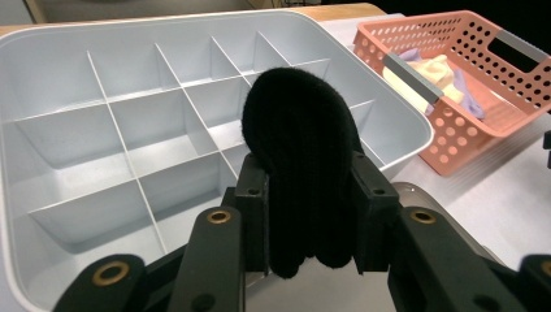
distance from camera to the grey box at (x=83, y=156) - 24.7 centimeters
farther object (pixel (x=443, y=138) | pixel (x=174, y=102)) - Pixel (x=443, y=138)
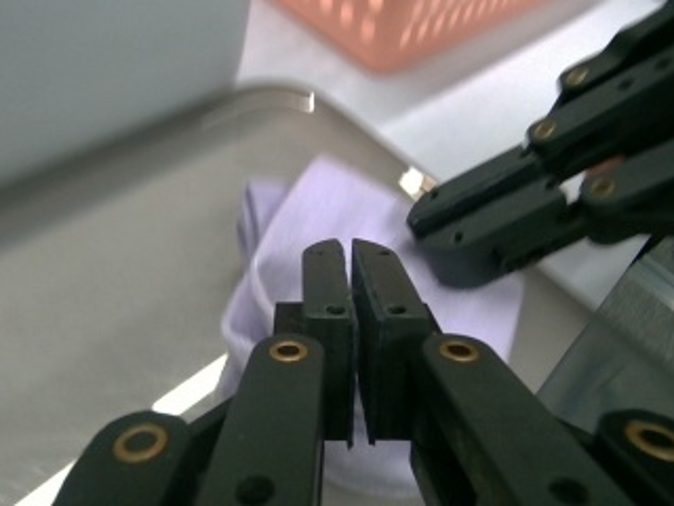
distance from camera to pixel (x=445, y=222) - 13.8 centimeters
farther object (pixel (x=639, y=351) | pixel (x=373, y=110)) - Pixel (x=373, y=110)
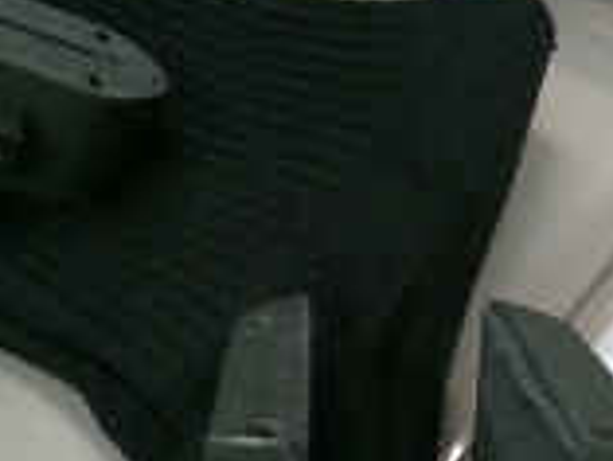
distance from camera to pixel (x=427, y=64) - 13.0 centimeters
farther object (pixel (x=208, y=48) | pixel (x=251, y=279)) - Pixel (x=208, y=48)
